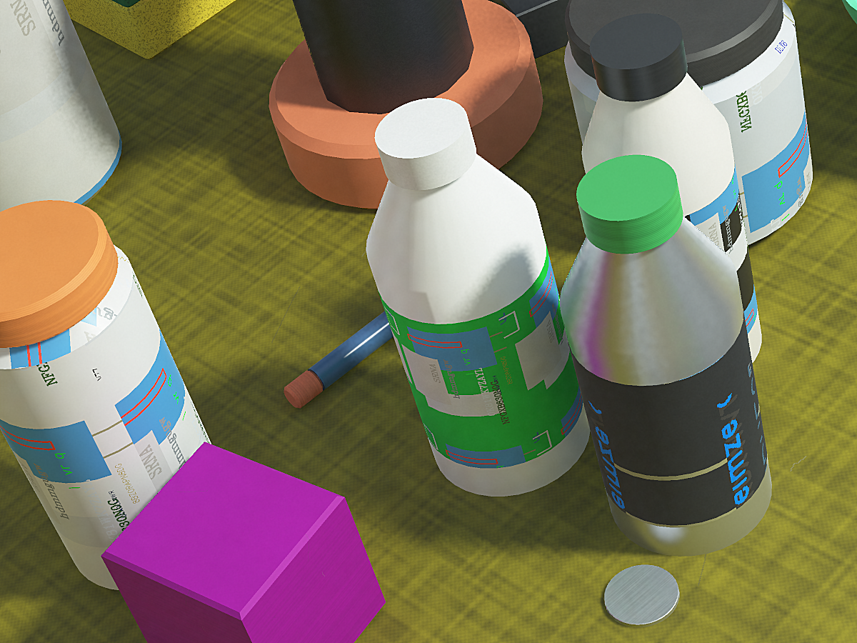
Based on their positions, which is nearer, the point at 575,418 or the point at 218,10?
the point at 575,418

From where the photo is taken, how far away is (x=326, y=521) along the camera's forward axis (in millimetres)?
610

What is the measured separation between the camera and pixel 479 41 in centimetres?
82.0

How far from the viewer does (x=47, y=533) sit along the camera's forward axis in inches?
28.12

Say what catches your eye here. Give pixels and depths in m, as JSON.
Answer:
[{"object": "coin", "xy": [641, 596], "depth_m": 0.626}, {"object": "jar", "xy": [86, 379], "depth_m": 0.609}]

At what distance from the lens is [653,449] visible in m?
0.602

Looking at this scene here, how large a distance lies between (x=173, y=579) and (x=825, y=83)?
1.196 ft

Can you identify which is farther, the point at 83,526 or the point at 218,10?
the point at 218,10

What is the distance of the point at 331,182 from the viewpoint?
80.3 centimetres

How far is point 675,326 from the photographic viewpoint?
0.571 meters

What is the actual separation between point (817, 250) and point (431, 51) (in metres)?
0.178

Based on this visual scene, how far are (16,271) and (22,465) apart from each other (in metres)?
0.078

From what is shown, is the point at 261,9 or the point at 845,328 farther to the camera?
the point at 261,9

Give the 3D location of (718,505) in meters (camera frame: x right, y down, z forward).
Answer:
(0.094, 0.060, 0.622)

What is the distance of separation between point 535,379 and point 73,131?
0.289 meters

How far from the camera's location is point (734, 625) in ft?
2.008

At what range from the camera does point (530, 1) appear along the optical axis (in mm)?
849

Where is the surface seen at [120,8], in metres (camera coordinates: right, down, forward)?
(-0.148, -0.150, 0.919)
